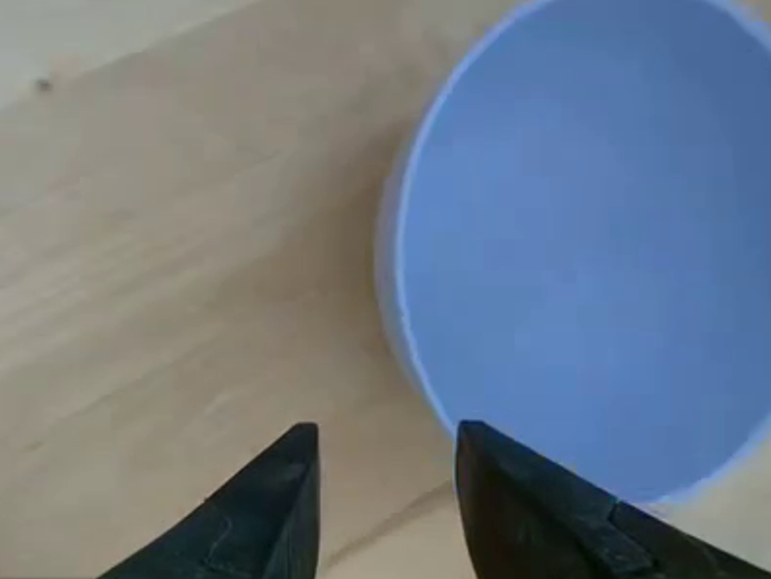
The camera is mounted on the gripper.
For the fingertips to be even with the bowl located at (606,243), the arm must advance 13.2 cm.
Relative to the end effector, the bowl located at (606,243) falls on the right.
